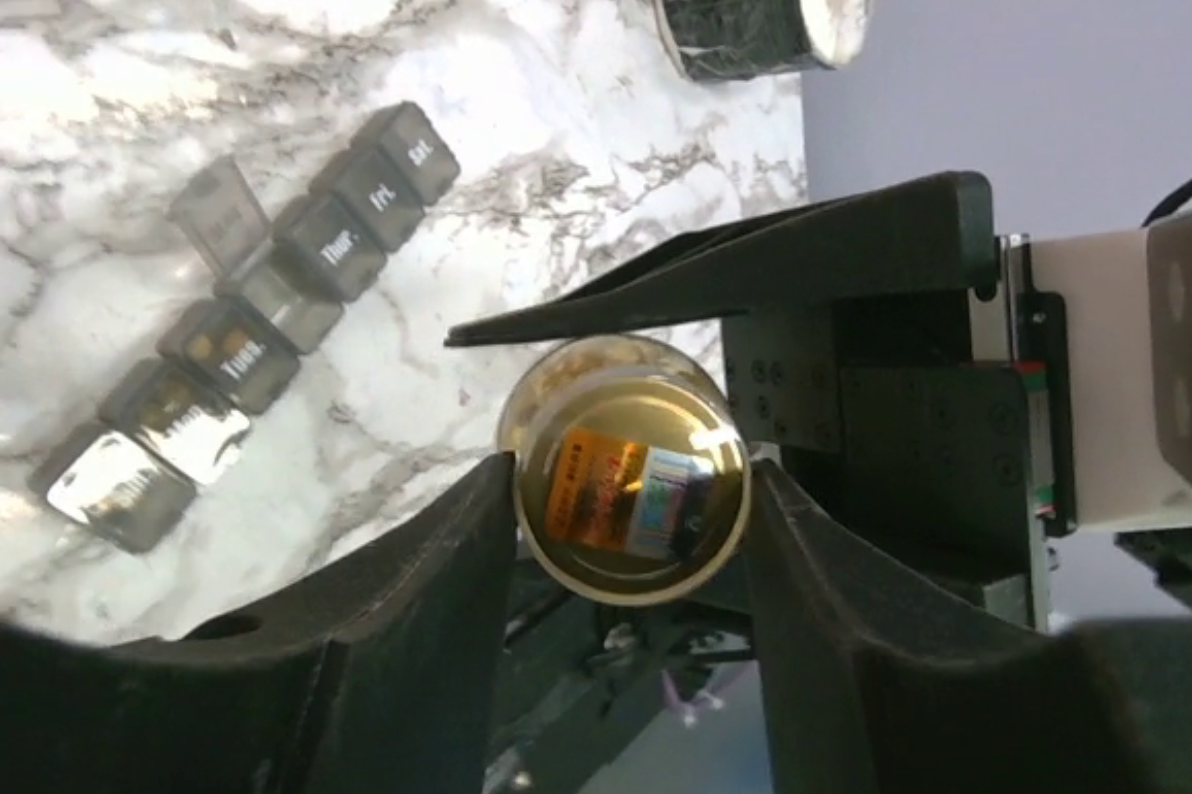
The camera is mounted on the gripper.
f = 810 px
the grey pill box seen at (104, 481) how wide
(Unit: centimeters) about 2.9 cm
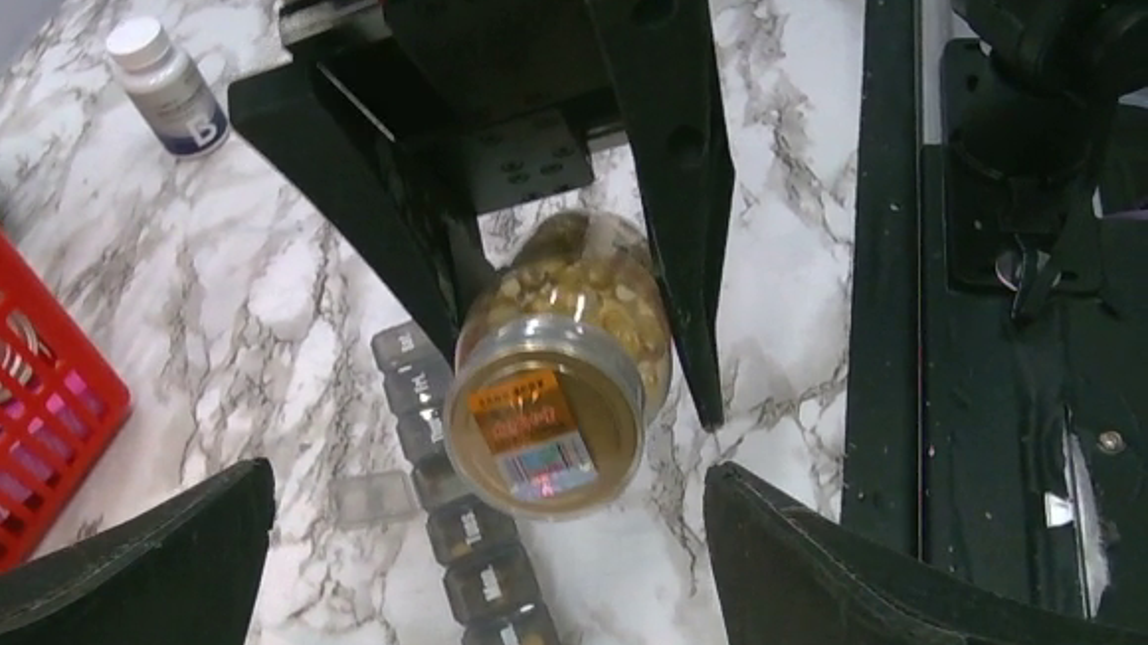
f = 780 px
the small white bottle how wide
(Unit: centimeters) about 4.7 cm
